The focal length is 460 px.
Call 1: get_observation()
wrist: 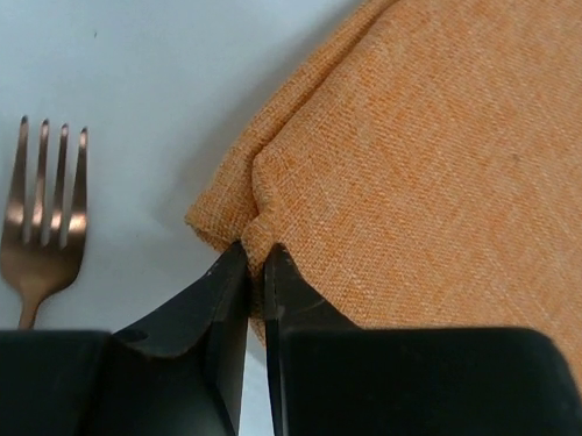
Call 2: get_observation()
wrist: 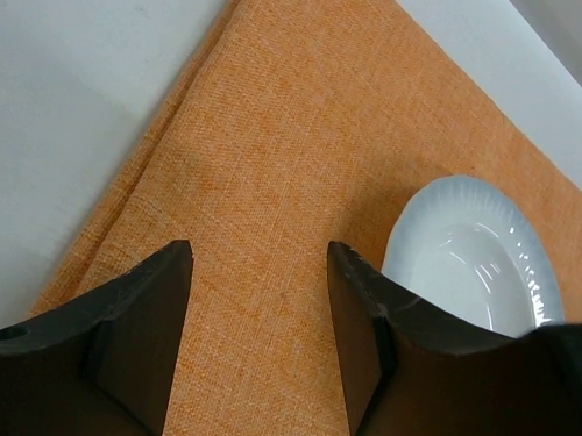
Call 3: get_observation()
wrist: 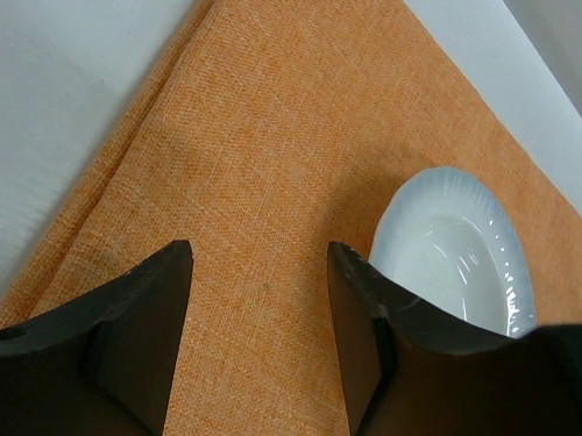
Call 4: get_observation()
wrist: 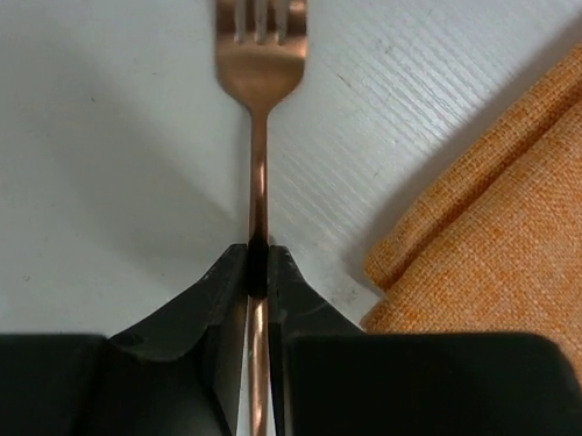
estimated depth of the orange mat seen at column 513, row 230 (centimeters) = 13.5
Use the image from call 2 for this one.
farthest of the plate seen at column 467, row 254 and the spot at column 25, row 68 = plate seen at column 467, row 254
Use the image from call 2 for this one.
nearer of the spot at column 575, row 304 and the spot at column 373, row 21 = spot at column 373, row 21
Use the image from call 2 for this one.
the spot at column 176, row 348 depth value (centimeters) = 13.0
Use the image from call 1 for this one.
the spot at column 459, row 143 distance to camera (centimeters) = 19.1
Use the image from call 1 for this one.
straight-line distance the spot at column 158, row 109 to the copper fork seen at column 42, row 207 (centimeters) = 5.3
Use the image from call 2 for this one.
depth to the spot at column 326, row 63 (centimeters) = 27.3
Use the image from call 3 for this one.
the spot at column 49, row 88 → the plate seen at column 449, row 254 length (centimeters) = 25.6
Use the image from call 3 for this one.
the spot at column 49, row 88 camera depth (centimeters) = 17.5
